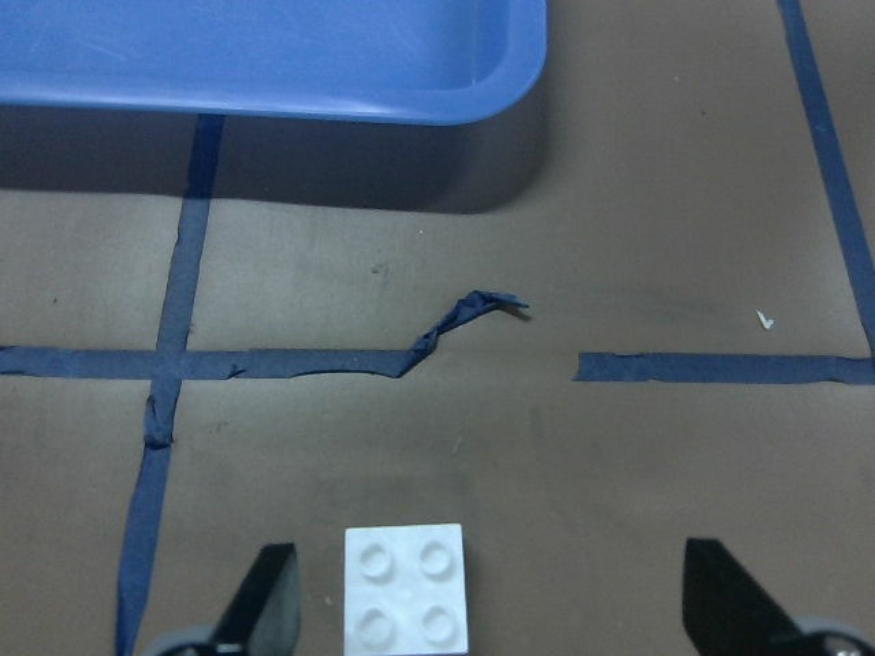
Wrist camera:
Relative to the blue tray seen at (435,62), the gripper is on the right.
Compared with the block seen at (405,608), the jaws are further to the right in the image.
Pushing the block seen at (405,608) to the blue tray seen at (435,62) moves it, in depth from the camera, farther
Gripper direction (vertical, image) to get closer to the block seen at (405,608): down.
